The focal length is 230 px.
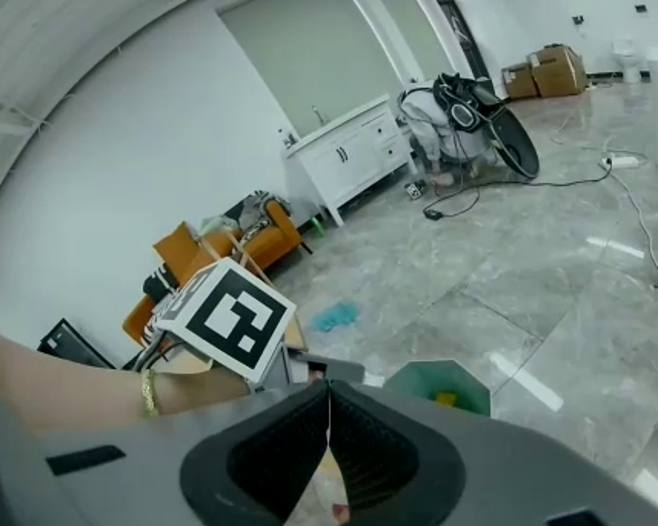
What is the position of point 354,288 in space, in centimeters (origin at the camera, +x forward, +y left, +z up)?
(124.4, -13.8, -13.8)

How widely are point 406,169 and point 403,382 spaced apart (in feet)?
7.870

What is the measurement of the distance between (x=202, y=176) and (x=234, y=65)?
3.718ft

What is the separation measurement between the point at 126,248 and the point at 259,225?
4.835 feet

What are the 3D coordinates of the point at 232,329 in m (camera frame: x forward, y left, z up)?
(0.137, 0.061, -0.042)

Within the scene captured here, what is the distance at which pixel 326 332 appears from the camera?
1076 millimetres

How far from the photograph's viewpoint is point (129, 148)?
1.672m

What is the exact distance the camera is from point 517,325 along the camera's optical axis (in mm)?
604

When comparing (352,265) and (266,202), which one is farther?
(266,202)

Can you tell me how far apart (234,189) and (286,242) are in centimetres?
89.3

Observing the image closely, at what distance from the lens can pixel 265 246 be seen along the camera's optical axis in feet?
5.634

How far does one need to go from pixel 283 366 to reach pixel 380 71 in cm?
322.0

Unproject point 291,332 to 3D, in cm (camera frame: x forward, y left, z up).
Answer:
(44.4, 7.5, -13.9)

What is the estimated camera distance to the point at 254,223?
6.454ft

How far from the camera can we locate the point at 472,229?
107.6cm

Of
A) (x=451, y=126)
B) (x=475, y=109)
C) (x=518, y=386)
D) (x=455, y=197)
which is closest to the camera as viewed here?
(x=518, y=386)

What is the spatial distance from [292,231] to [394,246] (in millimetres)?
796

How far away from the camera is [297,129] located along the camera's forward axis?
7.085ft

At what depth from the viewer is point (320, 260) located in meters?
1.732

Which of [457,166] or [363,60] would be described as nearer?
[457,166]

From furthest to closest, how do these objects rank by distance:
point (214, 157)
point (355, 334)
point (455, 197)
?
1. point (214, 157)
2. point (455, 197)
3. point (355, 334)

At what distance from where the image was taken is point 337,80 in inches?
84.40

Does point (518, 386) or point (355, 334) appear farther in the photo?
point (355, 334)
